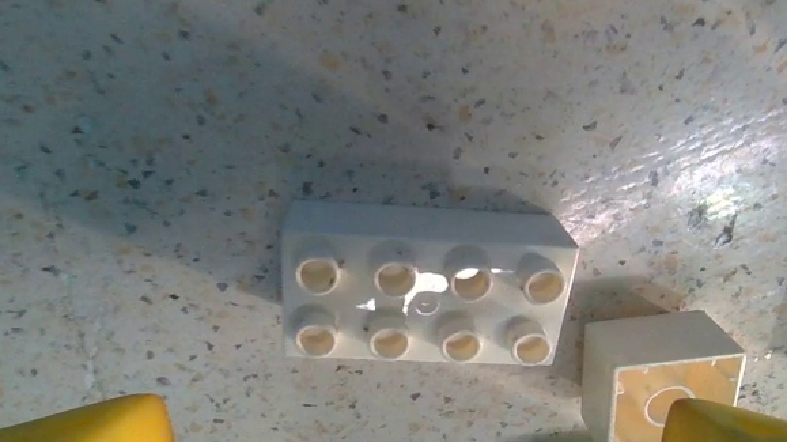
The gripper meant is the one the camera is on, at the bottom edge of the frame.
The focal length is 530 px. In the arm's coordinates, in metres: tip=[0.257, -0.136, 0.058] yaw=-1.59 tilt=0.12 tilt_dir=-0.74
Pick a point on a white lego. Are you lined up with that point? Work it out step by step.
White lego: at (385, 280)
Spot straight below the gripper: (406, 341)
Gap right in the image ≈ -0.004 m
Gap up in the image ≈ 0.015 m
Image right, in the arm's axes = (cos(yaw), sin(yaw)) = (cos(-1.59), sin(-1.59)) = (-0.019, -1.000)
Image up, in the arm's axes = (-sin(yaw), cos(yaw)) = (1.000, -0.019)
Move = gap right × image right + gap up × image up = -0.004 × (-0.019, -1.000) + 0.015 × (1.000, -0.019) = (0.015, 0.004) m
Goal = tip + move = (0.257, -0.136) + (0.015, 0.004) = (0.272, -0.132) m
Distance to move = √(0.015² + 0.004²) = 0.016 m
Lined up (within 0.02 m)? 0.016 < 0.02, so yes
